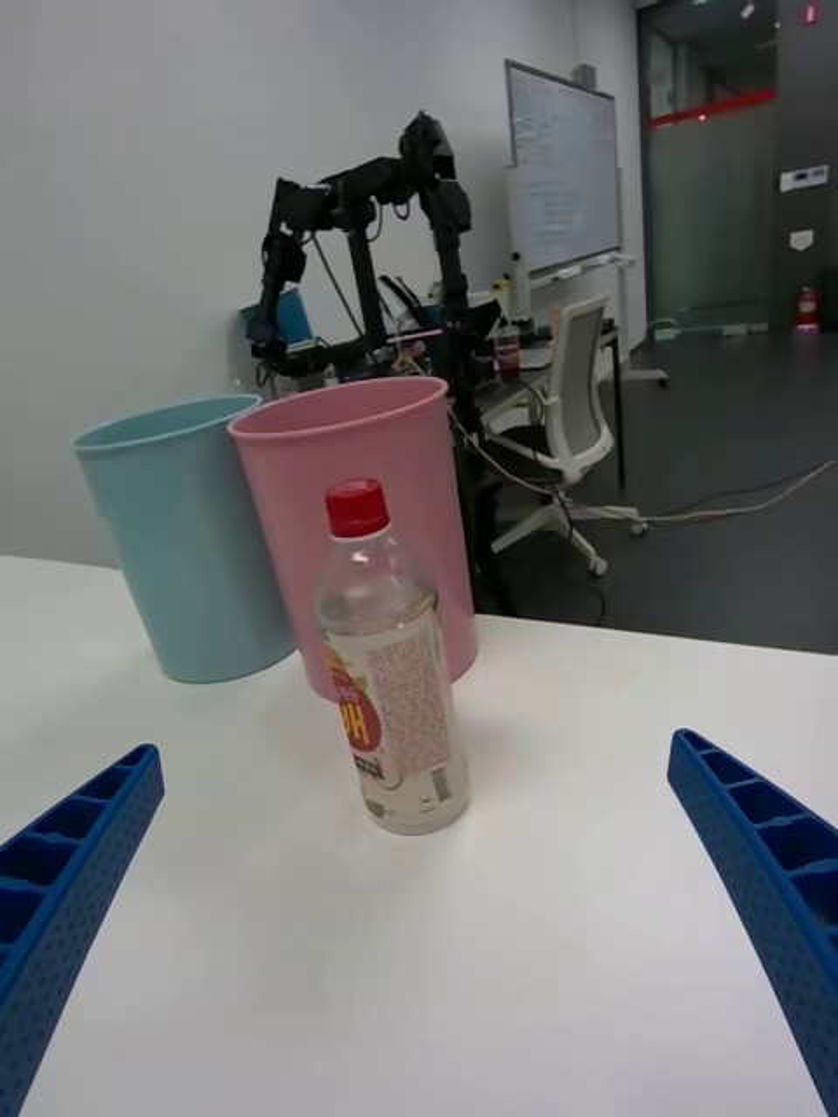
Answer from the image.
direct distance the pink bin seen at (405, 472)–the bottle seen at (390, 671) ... 15.2 cm
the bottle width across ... 6.4 cm
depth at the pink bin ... 45.8 cm
